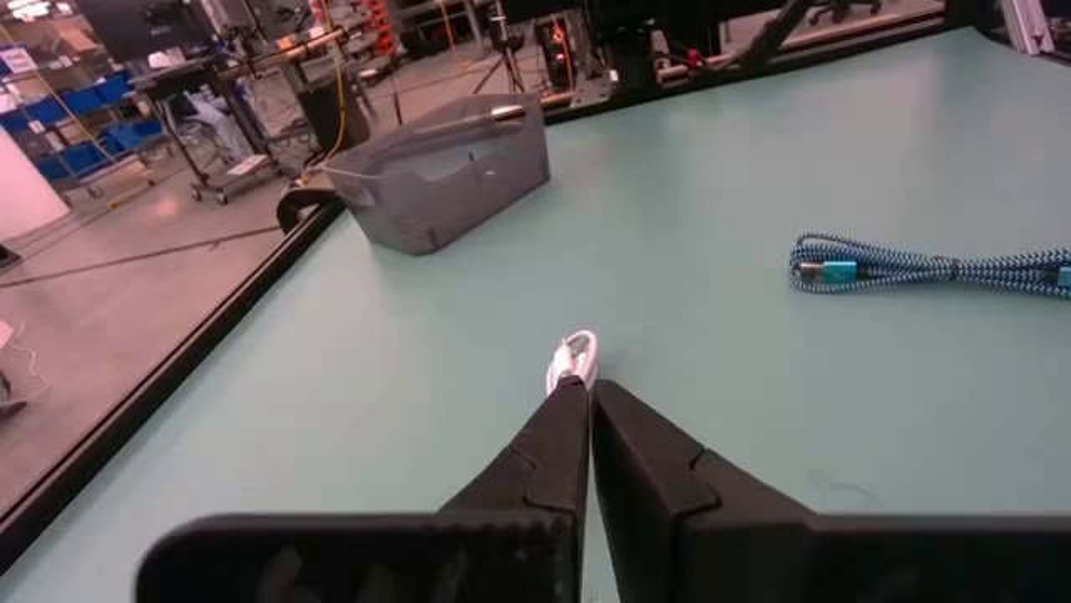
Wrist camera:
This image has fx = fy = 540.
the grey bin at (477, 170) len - 217mm.
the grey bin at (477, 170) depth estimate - 547mm.
